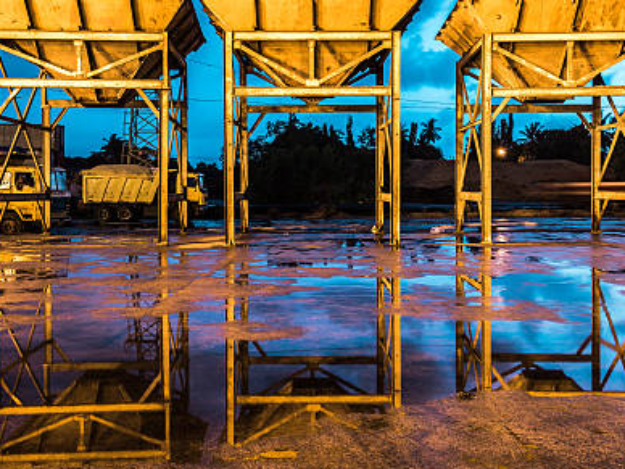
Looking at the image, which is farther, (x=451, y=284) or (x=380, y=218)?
(x=380, y=218)

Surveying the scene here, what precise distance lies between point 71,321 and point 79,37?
10.9 m

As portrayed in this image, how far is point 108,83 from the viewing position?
14.5 m

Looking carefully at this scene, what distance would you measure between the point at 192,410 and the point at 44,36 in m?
13.7

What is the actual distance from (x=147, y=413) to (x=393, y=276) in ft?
19.4

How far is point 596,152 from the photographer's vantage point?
54.7 feet

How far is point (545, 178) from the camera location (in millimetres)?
77694

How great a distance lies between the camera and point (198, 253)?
1254 cm

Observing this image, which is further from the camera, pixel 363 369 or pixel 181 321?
pixel 181 321

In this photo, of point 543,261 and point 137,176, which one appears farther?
point 137,176

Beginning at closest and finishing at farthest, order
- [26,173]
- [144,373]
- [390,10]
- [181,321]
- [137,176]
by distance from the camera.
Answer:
[144,373], [181,321], [390,10], [26,173], [137,176]

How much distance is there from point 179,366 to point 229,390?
0.71 meters

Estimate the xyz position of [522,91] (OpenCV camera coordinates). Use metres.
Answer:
(4.83, -3.30, 14.21)

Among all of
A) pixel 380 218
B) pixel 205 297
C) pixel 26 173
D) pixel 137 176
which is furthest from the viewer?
pixel 137 176

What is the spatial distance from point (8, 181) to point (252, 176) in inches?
1310

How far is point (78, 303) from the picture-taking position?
6.82 meters

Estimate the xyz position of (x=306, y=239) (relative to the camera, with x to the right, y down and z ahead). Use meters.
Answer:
(-0.15, 0.12, 16.52)

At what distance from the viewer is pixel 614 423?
3299 millimetres

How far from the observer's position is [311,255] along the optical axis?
1233 centimetres

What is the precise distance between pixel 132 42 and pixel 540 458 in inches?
584

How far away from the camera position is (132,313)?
20.5 feet

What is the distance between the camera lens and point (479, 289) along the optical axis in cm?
782

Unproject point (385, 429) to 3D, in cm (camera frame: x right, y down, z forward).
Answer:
(37, 97, 319)
